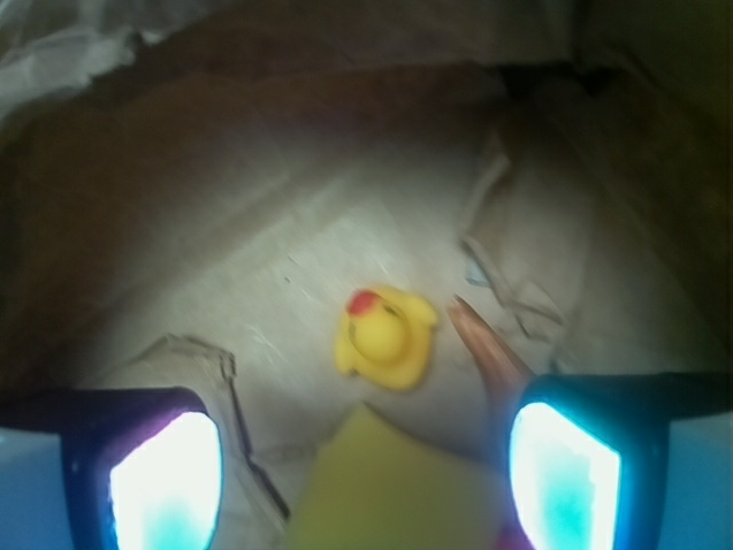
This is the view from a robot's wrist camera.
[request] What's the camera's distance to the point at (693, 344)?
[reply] Approximately 12.2 cm.
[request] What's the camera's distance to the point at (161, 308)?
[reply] Approximately 13.9 cm.
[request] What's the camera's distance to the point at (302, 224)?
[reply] Approximately 14.2 cm.
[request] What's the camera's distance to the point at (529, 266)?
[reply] Approximately 13.3 cm.
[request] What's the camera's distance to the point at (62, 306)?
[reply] Approximately 12.6 cm.
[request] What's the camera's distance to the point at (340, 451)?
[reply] Approximately 10.6 cm.
